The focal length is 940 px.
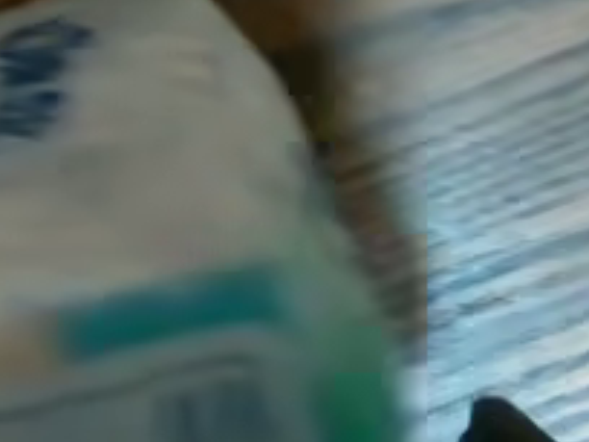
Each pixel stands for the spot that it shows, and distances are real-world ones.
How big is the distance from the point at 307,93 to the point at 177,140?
36 millimetres

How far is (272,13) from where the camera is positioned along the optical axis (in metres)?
0.087

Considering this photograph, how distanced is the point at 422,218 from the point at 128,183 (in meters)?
0.051

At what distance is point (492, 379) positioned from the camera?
113mm

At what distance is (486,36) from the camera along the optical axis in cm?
9.1

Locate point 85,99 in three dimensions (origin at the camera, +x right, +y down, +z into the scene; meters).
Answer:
(-0.014, -0.008, 0.063)

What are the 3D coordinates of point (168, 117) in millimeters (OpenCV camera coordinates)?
(-8, -7, 60)

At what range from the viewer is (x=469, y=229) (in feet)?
0.335

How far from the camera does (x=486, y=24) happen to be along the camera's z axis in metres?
0.091

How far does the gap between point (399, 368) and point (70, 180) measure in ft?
0.205

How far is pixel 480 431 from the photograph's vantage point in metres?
0.092

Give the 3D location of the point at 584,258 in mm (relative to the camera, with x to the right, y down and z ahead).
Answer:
(32, 4, 106)

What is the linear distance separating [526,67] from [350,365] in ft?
0.168

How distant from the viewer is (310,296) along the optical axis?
5.1cm

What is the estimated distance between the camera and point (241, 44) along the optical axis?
0.074m

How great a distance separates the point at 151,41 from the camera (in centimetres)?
6.9
